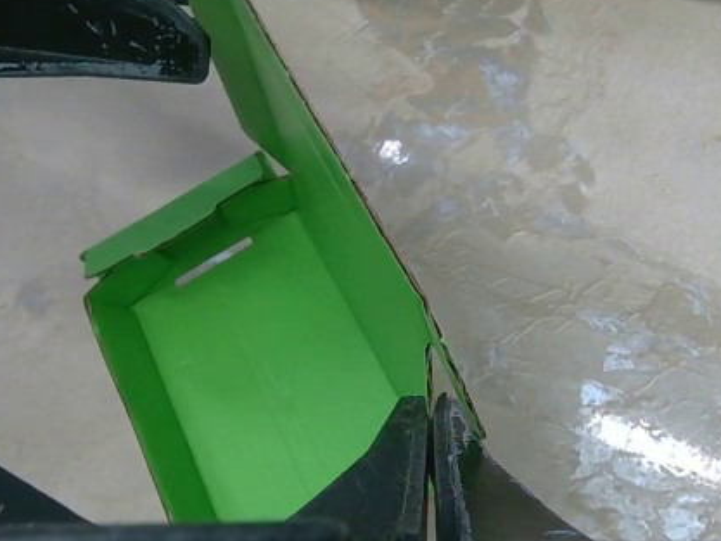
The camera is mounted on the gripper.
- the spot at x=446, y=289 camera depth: 10.5 inches
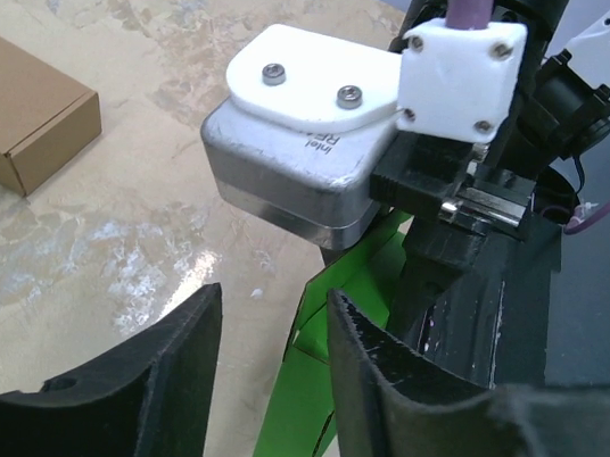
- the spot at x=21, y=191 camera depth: 13.6 inches
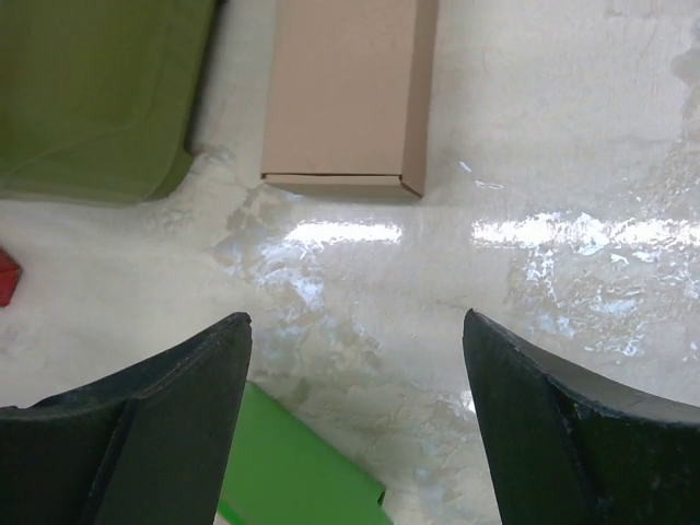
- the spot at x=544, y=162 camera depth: 10.1 inches
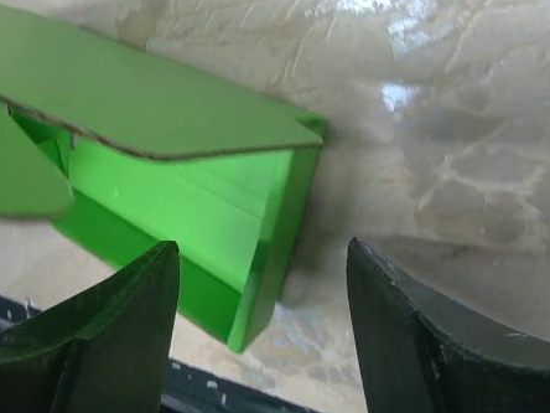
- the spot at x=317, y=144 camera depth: 5.4 inches
